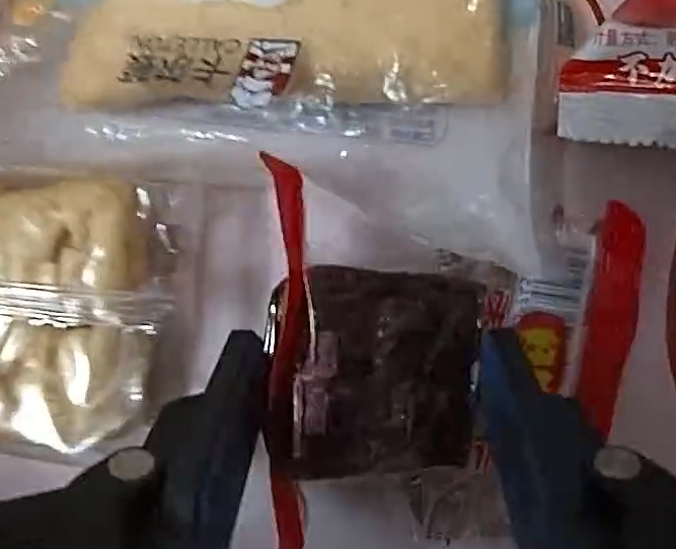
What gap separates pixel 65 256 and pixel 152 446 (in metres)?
0.053

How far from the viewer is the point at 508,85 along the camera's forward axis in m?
0.120

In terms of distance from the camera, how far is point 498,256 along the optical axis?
0.125 metres

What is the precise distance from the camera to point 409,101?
0.392 ft

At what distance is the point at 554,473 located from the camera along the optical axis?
0.261ft

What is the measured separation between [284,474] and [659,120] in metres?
0.100

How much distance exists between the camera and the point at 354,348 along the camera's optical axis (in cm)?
11.4

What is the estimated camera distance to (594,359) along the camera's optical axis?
13.1cm

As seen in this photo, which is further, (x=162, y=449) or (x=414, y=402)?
(x=414, y=402)

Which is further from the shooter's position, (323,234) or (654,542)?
(323,234)

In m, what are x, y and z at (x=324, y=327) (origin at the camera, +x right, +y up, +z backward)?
(-0.002, -0.010, -0.113)

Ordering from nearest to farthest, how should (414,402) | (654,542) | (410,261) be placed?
(654,542) < (414,402) < (410,261)

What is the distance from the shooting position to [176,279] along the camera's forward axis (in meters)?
0.145

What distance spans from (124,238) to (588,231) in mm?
101

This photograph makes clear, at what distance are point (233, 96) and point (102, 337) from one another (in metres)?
0.055

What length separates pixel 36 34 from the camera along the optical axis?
15.6 centimetres

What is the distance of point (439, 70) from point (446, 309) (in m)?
0.047

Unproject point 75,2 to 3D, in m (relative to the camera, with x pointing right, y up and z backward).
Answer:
(-0.072, 0.070, -0.144)

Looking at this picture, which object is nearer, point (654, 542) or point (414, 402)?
point (654, 542)

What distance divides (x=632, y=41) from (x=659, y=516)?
0.089 m

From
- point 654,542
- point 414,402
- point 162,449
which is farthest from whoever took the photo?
point 414,402

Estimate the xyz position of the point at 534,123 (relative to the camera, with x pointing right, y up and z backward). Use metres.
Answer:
(0.041, 0.031, -0.121)

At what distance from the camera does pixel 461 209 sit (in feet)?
0.401
